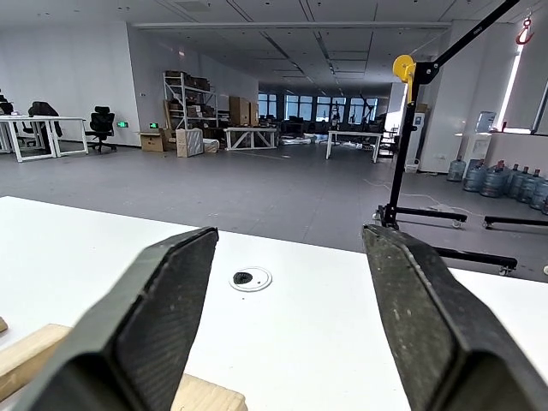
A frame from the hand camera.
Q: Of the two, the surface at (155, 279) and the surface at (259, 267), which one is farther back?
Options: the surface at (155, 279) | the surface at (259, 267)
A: the surface at (259, 267)
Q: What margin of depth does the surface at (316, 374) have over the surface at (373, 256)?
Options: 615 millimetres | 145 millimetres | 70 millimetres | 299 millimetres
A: 145 millimetres
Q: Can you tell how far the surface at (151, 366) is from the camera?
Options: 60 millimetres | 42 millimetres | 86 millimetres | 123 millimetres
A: 60 millimetres
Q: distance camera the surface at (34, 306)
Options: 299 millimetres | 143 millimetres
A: 299 millimetres
